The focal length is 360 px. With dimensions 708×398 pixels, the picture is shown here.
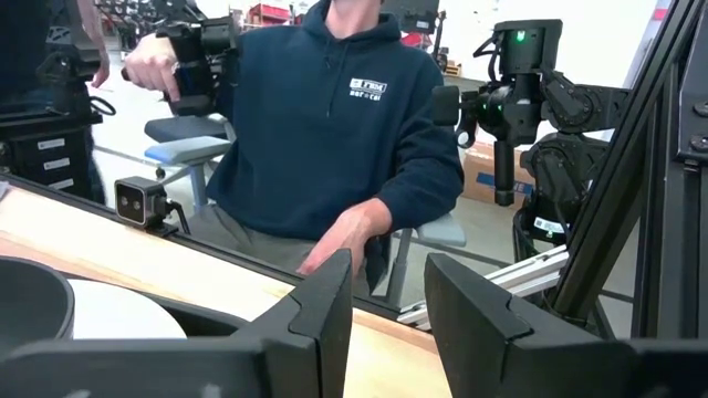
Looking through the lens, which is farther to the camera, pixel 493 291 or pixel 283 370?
pixel 493 291

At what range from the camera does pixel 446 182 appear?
716mm

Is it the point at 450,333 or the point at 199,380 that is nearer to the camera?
the point at 199,380

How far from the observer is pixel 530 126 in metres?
0.430

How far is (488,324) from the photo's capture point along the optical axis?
6.5 centimetres

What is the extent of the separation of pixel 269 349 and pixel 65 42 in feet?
2.815

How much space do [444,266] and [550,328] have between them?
3.2 centimetres

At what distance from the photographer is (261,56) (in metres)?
0.712

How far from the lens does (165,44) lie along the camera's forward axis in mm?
503

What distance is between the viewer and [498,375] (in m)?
0.062

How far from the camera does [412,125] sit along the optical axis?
716mm

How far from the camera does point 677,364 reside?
35 millimetres

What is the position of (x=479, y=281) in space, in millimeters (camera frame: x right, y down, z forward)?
(28, 18, 81)

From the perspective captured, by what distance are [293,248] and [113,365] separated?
729 mm

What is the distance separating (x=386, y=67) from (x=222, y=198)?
1.520ft

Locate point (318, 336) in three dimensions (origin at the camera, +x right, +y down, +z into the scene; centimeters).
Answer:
(-0.6, 2.2, 5.8)

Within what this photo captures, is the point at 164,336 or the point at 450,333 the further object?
the point at 164,336

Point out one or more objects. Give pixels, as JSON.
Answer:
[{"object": "dark hoodie", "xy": [333, 123]}]
